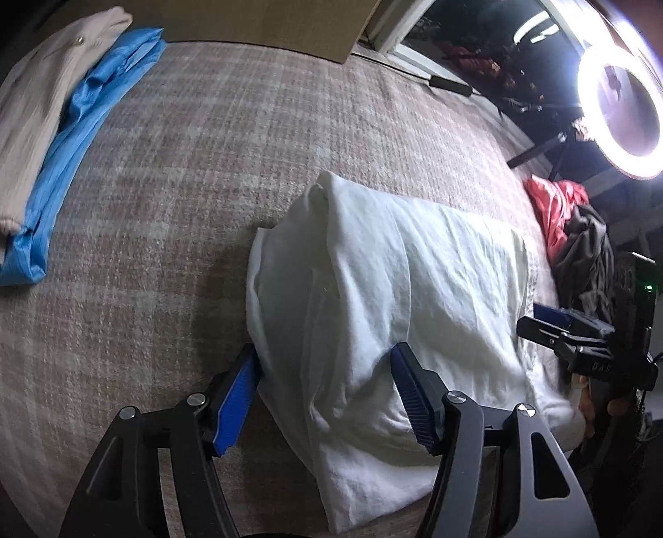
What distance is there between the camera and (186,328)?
0.109 metres

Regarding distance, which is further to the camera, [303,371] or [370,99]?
[370,99]

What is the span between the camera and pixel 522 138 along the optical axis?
1.290ft

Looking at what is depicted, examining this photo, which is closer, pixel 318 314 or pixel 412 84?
pixel 318 314

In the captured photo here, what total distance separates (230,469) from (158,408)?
47 mm

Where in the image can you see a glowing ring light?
(617, 111)

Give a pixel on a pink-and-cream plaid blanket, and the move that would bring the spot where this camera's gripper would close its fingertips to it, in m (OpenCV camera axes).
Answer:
[173, 173], offset (-0.091, -0.097, -0.008)

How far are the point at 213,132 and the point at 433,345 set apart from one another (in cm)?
18.6

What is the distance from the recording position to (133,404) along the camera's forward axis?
0.087 meters

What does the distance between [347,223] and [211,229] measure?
73 mm

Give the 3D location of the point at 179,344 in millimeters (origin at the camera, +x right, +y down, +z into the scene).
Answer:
(-72, 32, 105)

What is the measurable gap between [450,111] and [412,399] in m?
0.361

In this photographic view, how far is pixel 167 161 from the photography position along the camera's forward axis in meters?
0.122

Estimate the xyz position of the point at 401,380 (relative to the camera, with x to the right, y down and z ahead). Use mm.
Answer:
(30, 41, 94)

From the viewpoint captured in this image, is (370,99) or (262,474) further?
(370,99)

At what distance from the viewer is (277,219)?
0.140 meters

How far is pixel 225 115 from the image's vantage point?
144 millimetres

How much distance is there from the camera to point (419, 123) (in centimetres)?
22.3

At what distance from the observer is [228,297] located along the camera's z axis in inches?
4.74
